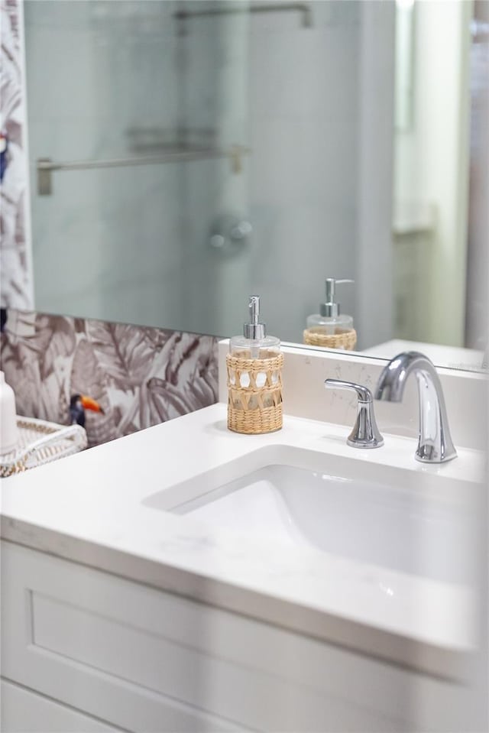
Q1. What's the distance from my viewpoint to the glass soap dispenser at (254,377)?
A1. approximately 1.730 meters

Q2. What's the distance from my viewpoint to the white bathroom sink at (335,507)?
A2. approximately 1.625 meters

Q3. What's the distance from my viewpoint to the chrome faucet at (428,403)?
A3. approximately 1.604 meters

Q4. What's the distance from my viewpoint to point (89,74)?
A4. approximately 2.015 meters

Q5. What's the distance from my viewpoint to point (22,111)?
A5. approximately 2.068 meters

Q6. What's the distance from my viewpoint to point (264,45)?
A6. approximately 1.839 meters

